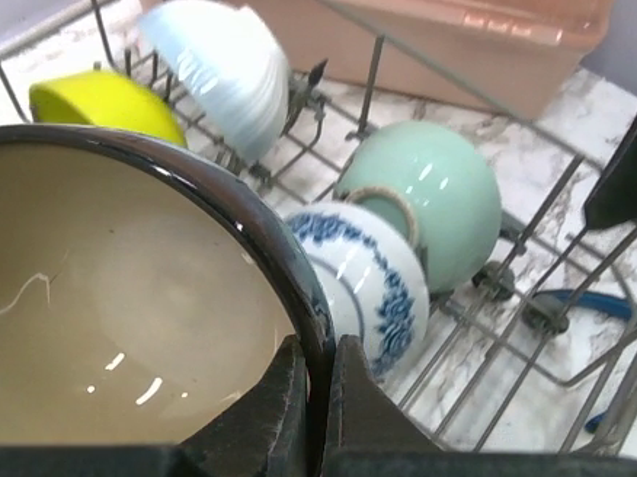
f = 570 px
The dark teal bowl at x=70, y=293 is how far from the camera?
16.9 centimeters
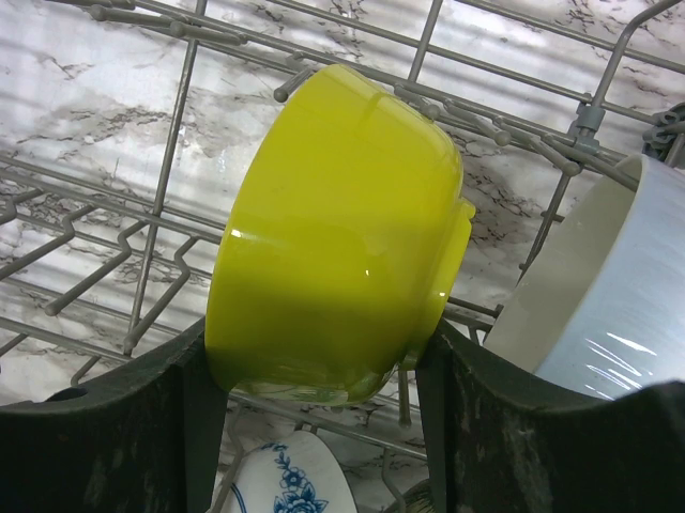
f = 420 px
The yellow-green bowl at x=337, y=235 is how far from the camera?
10.1 centimeters
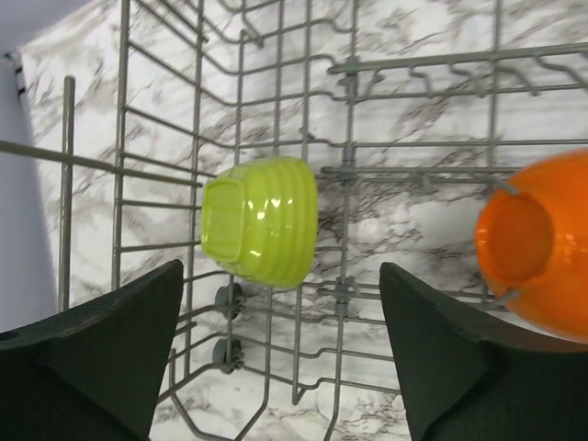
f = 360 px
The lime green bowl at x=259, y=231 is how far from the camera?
23.7 centimeters
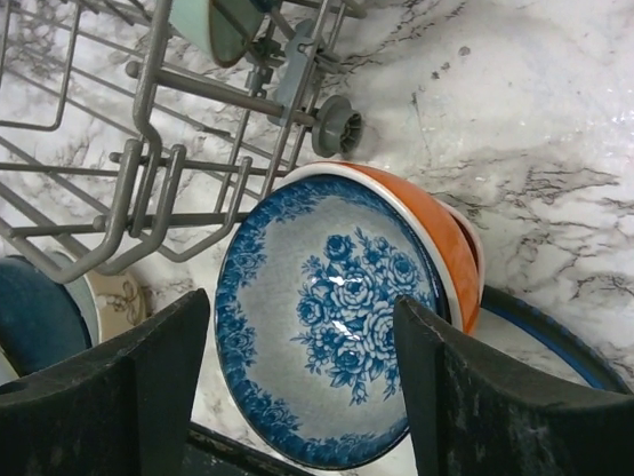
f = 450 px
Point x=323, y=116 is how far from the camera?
24.7 centimeters
